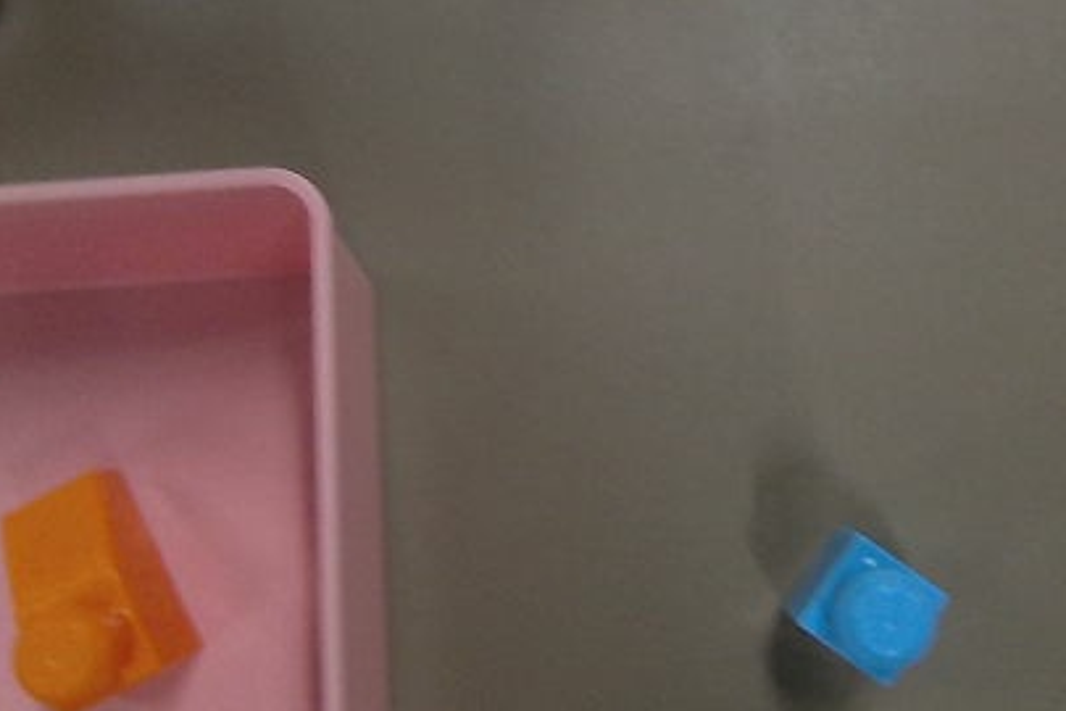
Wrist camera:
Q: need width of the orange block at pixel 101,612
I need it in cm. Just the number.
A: 4.5
